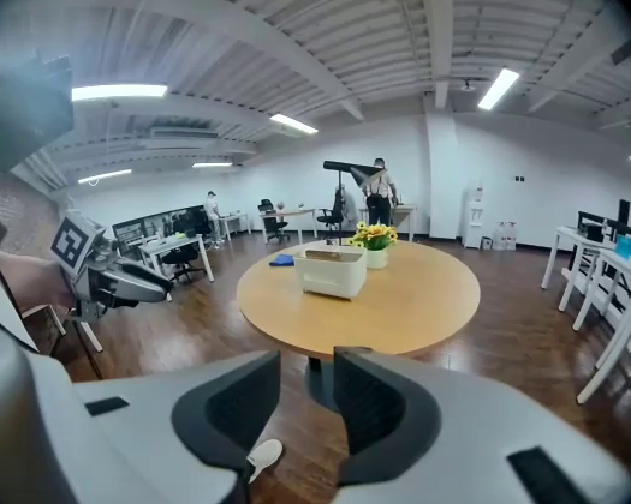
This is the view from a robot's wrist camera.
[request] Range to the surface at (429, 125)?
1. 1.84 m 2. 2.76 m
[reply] 2
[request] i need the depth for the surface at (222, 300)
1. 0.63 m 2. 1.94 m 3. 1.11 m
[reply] 2
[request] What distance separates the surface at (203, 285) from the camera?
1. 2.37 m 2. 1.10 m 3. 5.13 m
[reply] 1
